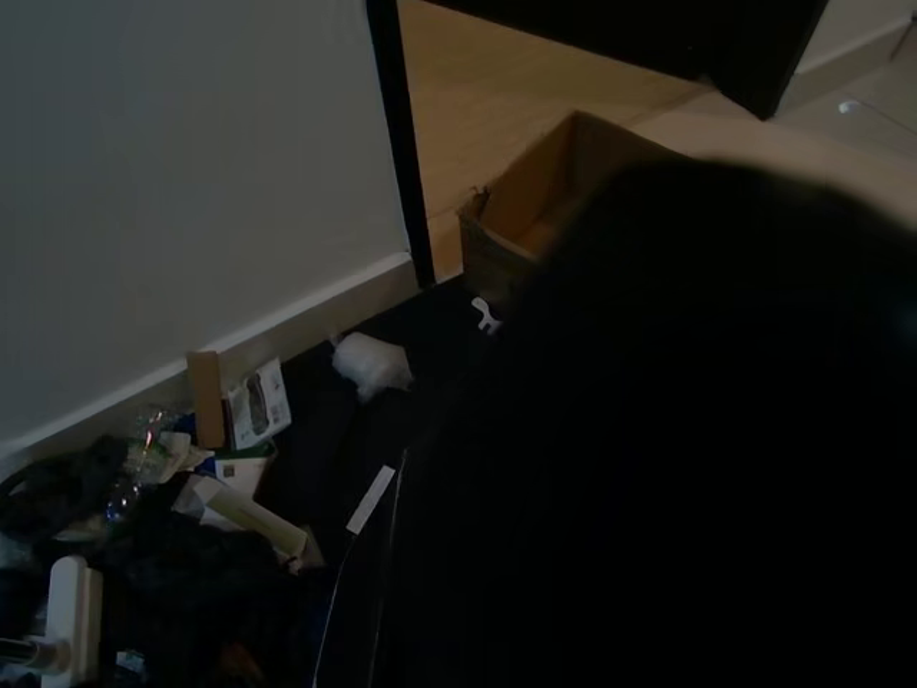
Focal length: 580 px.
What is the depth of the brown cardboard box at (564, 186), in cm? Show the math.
Actual size ≈ 33.6 cm
Edge pixels: (464, 273), (628, 132)
Apparent size = √((628 − 464)² + (273 − 132)²) = 216 px
Depth = focal length × actual size / apparent size = 580 × 33.6 / 216 = 90.2 cm
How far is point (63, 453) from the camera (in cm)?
72.6
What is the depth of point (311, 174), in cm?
66.4
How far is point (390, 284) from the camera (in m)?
0.880
